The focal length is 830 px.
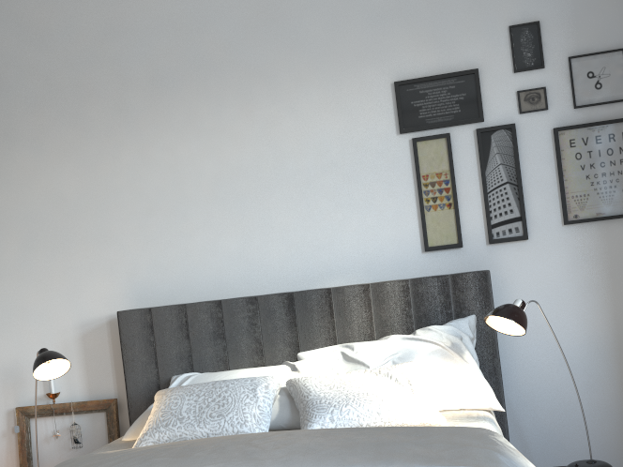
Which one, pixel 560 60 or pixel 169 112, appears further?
pixel 169 112

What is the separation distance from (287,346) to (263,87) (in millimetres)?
1191

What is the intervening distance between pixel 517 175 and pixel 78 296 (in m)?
2.12

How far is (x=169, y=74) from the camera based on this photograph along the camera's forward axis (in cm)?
394

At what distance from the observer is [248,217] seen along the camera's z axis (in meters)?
3.85

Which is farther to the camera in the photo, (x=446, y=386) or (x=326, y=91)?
(x=326, y=91)

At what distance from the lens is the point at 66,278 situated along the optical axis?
4.01m

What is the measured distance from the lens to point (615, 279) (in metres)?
3.54

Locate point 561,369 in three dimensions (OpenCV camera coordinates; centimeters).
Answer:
(107, 59, 357)

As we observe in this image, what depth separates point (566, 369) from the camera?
11.7 feet

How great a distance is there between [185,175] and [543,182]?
1617 mm

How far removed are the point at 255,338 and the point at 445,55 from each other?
1496 millimetres

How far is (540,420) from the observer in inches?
141

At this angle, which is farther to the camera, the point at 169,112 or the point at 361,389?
the point at 169,112

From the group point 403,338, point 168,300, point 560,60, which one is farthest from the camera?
point 168,300

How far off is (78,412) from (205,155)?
138cm

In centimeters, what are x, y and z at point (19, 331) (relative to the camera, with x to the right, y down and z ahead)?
(-144, 48, 405)

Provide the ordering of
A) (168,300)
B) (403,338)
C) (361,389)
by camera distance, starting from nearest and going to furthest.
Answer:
(361,389) < (403,338) < (168,300)

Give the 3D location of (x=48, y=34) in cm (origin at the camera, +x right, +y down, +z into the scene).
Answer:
(-128, -96, 406)

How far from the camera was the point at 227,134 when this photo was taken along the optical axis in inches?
153

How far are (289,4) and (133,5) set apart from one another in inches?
29.7

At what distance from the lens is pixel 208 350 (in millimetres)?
3695

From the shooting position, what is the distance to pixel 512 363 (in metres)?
3.61
